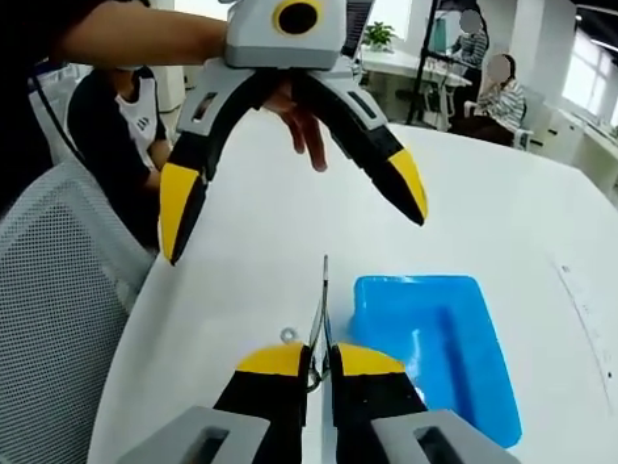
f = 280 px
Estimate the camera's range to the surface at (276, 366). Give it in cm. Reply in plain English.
From where the picture was taken, the surface at (276, 366) is about 8.7 centimetres away.
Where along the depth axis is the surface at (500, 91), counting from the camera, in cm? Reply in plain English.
The estimated depth of the surface at (500, 91) from the camera is 154.6 centimetres.
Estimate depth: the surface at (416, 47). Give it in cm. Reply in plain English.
The range from the camera to the surface at (416, 47) is 317.0 centimetres.
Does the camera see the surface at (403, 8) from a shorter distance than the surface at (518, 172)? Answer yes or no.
no
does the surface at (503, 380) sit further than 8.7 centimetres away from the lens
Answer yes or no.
yes
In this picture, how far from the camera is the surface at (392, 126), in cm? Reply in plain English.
The distance between the lens and the surface at (392, 126) is 64.9 centimetres.
